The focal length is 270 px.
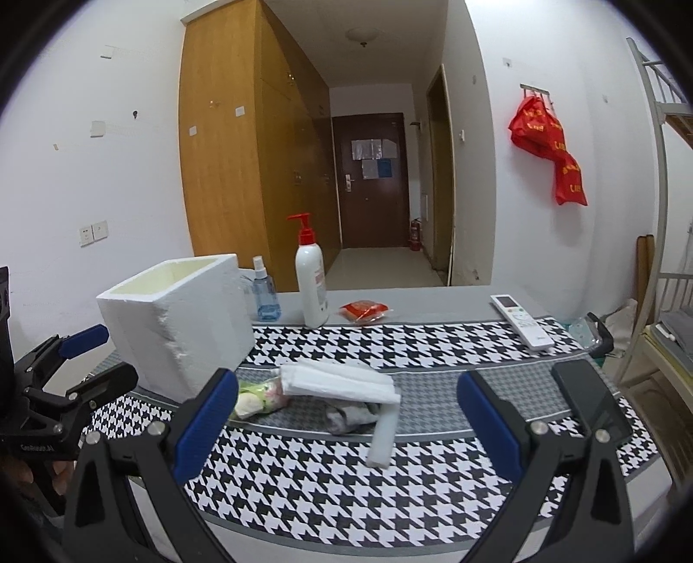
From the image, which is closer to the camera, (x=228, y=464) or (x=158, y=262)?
(x=228, y=464)

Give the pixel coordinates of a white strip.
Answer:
(383, 438)

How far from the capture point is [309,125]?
2249mm

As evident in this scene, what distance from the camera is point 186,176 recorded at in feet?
4.504

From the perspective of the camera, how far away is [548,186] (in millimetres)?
1033

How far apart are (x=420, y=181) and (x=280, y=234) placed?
2.516 meters

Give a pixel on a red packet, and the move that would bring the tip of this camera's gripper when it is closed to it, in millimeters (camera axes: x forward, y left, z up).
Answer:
[364,311], offset (340, -30, 8)

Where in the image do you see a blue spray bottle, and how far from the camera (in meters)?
[264,295], 0.497 meters

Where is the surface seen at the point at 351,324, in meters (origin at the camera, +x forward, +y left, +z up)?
(0.476, -0.007, -0.053)

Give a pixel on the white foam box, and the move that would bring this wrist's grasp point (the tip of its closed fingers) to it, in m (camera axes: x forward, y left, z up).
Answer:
(178,321), offset (0.128, 0.193, 0.007)

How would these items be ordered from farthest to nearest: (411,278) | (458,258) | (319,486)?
(411,278) → (458,258) → (319,486)

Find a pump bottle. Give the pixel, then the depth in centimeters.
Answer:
(311, 286), 44.4 centimeters

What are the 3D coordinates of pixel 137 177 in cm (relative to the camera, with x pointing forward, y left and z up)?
(100.5, 114.6, 64.0)

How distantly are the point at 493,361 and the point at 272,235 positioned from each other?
1466 mm

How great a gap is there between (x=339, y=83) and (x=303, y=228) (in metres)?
3.843

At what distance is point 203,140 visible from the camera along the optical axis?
1.269 m

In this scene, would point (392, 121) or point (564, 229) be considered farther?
point (392, 121)

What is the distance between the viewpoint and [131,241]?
1.038m

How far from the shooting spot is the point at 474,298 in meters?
0.526

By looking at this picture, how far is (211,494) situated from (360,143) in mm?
3999

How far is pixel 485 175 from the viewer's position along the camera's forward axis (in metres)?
1.221

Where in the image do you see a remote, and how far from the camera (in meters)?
(522, 321), 0.386 meters

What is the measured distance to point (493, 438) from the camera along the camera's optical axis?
7.0cm
